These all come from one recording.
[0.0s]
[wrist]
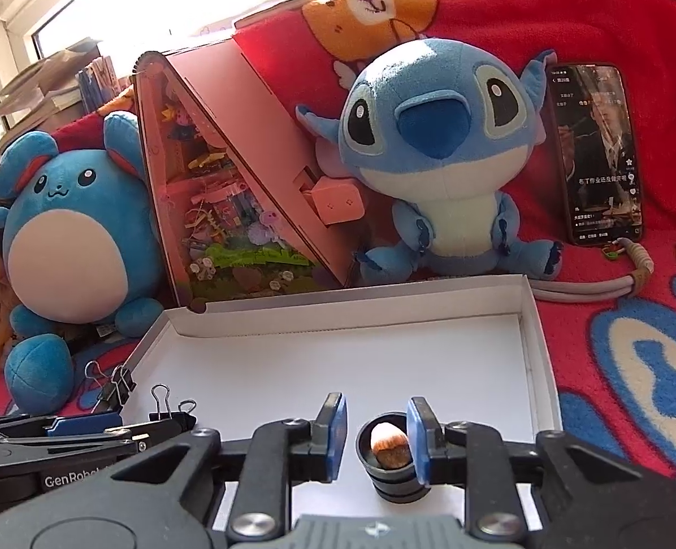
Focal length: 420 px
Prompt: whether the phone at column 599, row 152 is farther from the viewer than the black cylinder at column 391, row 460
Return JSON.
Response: {"result": true}

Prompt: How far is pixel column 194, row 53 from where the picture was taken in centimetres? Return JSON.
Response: {"result_cm": 29}

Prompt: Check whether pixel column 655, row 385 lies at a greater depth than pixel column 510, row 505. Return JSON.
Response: {"result": true}

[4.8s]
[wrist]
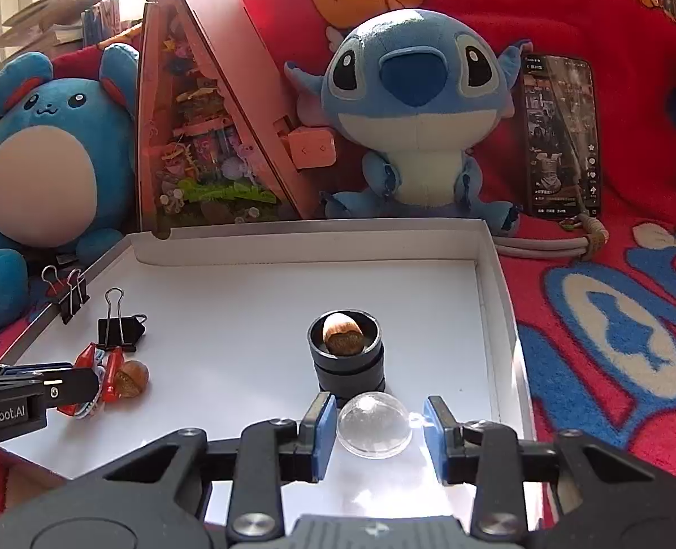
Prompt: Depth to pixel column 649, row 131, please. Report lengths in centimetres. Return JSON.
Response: {"result_cm": 32}

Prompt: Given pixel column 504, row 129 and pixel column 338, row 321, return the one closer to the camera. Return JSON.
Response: {"result": "pixel column 338, row 321"}

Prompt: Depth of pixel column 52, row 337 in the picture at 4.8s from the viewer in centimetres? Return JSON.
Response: {"result_cm": 25}

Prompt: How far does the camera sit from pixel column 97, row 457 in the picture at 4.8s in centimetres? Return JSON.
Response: {"result_cm": 18}

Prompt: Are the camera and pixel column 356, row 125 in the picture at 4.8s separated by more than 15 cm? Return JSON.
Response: {"result": true}

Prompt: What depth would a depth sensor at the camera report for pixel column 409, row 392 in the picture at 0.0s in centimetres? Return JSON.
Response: {"result_cm": 25}

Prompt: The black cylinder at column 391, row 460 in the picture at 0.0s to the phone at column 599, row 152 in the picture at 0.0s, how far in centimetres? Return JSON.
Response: {"result_cm": 31}

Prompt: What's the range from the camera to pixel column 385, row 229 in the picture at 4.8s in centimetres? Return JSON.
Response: {"result_cm": 30}

